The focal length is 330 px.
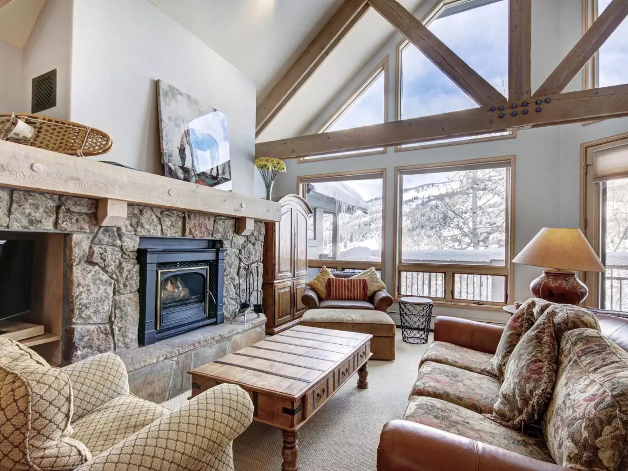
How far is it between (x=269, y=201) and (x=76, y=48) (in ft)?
7.20

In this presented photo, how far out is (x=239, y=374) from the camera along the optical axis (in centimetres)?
197

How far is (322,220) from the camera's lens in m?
5.85

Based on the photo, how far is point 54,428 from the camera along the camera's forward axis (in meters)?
0.80

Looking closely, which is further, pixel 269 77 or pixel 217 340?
pixel 269 77

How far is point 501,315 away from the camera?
464 centimetres

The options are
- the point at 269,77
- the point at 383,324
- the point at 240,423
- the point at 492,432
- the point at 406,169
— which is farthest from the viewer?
the point at 406,169

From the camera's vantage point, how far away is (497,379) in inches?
80.7

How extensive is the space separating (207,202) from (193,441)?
220cm

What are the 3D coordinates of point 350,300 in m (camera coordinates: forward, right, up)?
(4.39, 0.47, -0.85)

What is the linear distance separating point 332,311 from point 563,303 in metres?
2.12

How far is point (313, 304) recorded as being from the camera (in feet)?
13.5

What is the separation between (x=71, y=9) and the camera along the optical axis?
6.97 ft

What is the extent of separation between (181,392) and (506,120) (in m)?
3.89

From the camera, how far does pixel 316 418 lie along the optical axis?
7.67ft

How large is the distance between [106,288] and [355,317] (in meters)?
2.41

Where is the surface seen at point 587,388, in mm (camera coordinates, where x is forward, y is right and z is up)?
(1152, 920, -516)

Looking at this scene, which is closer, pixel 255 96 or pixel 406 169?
pixel 255 96

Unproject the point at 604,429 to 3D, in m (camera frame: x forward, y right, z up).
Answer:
(0.98, 0.83, -0.55)

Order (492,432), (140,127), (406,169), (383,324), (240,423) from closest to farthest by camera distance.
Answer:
(240,423) < (492,432) < (140,127) < (383,324) < (406,169)

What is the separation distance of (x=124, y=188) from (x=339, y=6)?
11.6 feet

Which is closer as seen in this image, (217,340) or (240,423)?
(240,423)

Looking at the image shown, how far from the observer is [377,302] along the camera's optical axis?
406cm
